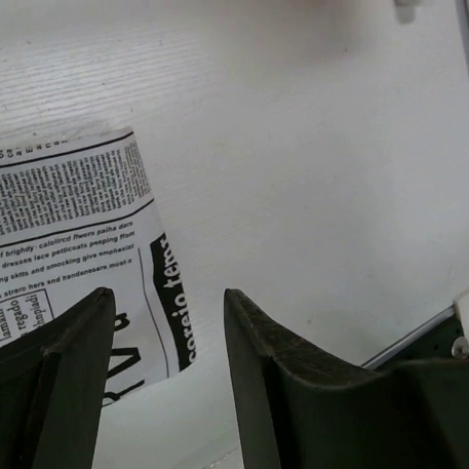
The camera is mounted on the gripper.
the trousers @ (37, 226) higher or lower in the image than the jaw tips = higher
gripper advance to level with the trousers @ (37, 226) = 10.0 centimeters
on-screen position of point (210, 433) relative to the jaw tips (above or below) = below
